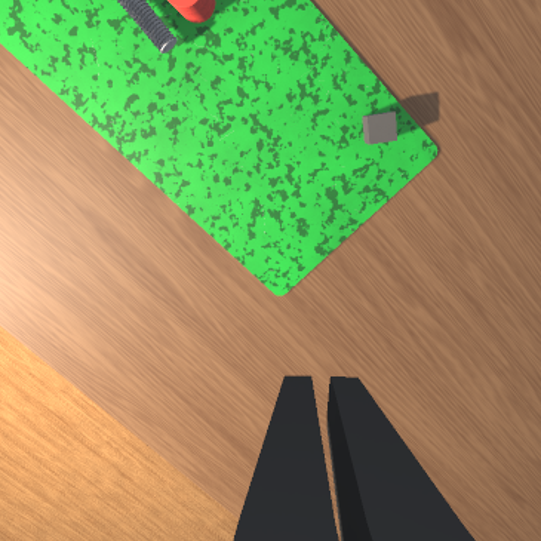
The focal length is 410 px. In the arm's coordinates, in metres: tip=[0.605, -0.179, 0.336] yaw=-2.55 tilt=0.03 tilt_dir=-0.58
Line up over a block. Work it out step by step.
Block: pixel (380, 128)
Spot straight below the gripper: (289, 171)
Error right in the image ≈ 0.083 m
Error up in the image ≈ 0.047 m
Image right, in the arm's axes = (cos(yaw), sin(yaw)) = (cos(-2.55), sin(-2.55)) = (-0.830, -0.558)
Image up, in the arm's axes = (-sin(yaw), cos(yaw)) = (0.558, -0.830)
Move = error right * image right + error up * image up = 0.083 * (-0.830, -0.558) + 0.047 * (0.558, -0.830) = (-0.043, -0.085) m
New position = tip + move = (0.605, -0.179) + (-0.043, -0.085) = (0.562, -0.264) m
Length of the move = sqrt((-0.043)^2 + (-0.085)^2) = 0.095 m
Lined up before the move (within 0.02 m)? 0.095 >= 0.02, so no
